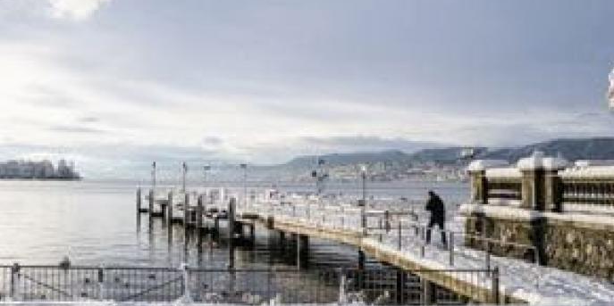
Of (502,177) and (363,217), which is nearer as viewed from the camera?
(502,177)

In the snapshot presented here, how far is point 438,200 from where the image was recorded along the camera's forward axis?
102 feet

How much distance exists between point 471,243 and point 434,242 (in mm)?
2411

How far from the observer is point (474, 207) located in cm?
2944

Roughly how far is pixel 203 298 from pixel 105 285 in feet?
23.0

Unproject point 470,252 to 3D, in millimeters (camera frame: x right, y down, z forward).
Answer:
(5047, 3061, 27212)

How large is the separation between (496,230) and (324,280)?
14.5m

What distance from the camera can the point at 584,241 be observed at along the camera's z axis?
22.2 m

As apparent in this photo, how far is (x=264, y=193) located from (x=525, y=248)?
140ft

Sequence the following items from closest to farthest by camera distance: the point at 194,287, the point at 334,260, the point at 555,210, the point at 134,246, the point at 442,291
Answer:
the point at 555,210 < the point at 442,291 < the point at 194,287 < the point at 334,260 < the point at 134,246

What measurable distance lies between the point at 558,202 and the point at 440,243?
7.12 metres

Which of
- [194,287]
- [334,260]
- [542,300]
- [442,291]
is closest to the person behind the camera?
[542,300]

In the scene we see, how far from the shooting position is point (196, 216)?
7504 centimetres

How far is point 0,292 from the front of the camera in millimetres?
32745

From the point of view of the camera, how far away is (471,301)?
21.8 m

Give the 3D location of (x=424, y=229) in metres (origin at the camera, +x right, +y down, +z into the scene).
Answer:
(4.14, 2.70, 30.99)

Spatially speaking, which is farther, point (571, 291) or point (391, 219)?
point (391, 219)

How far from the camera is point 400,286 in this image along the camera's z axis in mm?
31667

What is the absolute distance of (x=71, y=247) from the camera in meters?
60.7

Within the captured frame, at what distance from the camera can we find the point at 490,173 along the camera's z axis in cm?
2875

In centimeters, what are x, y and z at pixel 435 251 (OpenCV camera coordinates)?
(401, 306, 2749)

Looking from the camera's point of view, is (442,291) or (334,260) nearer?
(442,291)

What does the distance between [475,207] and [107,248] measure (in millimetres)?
37037
